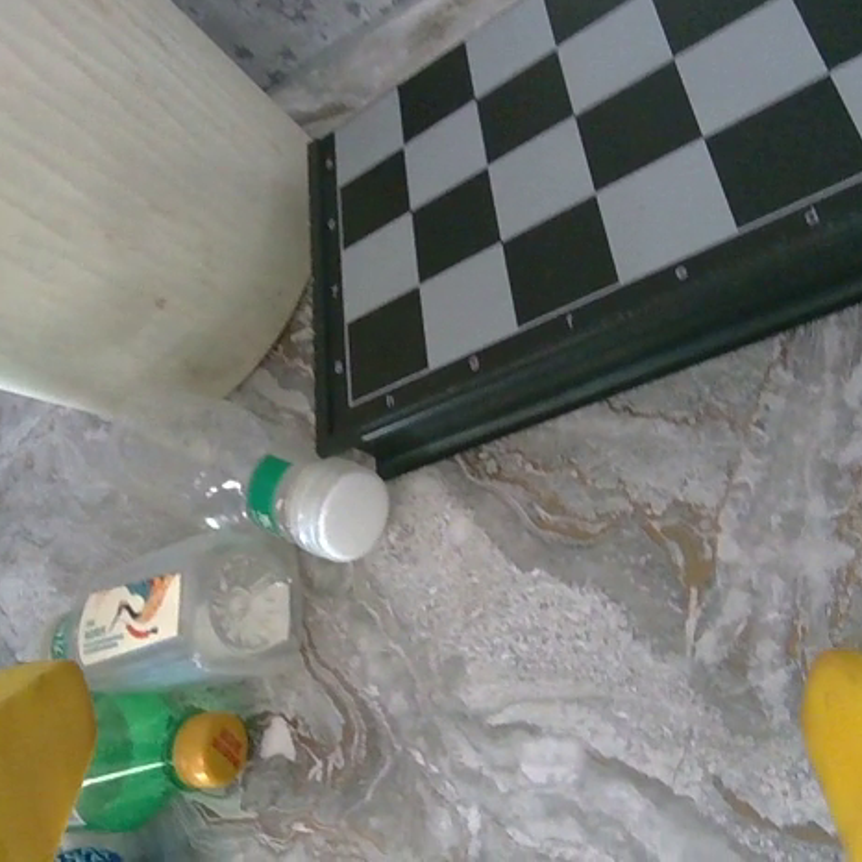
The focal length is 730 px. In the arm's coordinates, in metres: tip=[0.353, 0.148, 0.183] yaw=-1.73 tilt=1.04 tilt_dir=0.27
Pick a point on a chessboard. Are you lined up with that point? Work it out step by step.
Chessboard: at (626, 178)
Where the gripper would land if it went straight down: (768, 729)
Error right in the picture ≈ 0.000 m
Error up in the picture ≈ 0.177 m
Picture right, in the arm's axes = (cos(yaw), sin(yaw)) = (cos(-1.73), sin(-1.73)) = (-0.159, -0.987)
Picture up, in the arm's axes = (-sin(yaw), cos(yaw)) = (0.987, -0.159)
Move = error right × picture right + error up × picture up = 0.000 × (-0.159, -0.987) + 0.177 × (0.987, -0.159) = (0.175, -0.028) m
Goal = tip + move = (0.353, 0.148) + (0.175, -0.028) = (0.528, 0.120) m
Distance to move = √(0.175² + (-0.028)²) = 0.177 m
Lined up (within 0.02 m)? 0.177 ≥ 0.02, so no
